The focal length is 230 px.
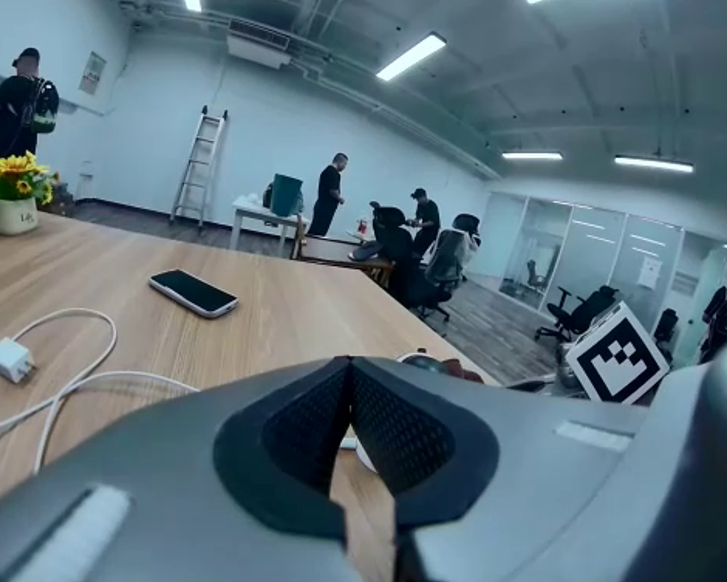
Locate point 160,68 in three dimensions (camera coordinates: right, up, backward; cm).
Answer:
(-312.1, 322.3, -176.3)

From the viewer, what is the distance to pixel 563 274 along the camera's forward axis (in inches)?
155.03

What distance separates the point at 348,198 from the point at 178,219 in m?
2.94

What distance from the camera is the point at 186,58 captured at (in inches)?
73.87

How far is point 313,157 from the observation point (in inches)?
136.02

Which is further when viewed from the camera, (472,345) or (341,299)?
(472,345)

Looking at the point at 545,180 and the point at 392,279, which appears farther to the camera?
the point at 545,180

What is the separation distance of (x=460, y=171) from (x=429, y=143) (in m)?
1.15

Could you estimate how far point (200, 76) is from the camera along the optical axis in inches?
84.14

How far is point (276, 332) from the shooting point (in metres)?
0.36

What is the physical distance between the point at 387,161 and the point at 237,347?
15.063ft

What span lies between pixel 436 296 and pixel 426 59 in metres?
3.77

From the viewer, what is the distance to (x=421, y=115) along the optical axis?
144.08 inches

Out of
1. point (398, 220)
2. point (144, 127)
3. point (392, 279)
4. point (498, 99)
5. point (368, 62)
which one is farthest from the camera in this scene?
point (498, 99)

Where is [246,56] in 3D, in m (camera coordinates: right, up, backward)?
(-1.754, 3.459, -2.160)

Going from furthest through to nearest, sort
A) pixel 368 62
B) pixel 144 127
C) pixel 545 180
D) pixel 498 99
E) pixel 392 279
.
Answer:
pixel 545 180 > pixel 498 99 > pixel 368 62 > pixel 144 127 > pixel 392 279

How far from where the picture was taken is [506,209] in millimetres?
5052

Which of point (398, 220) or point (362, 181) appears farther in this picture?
point (362, 181)

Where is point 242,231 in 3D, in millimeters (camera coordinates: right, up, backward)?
(-2010, 935, -3469)

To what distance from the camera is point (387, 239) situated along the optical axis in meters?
1.65

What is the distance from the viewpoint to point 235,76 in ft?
7.81

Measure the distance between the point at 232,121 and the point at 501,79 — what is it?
4.46 metres

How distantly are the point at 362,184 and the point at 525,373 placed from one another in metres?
3.77
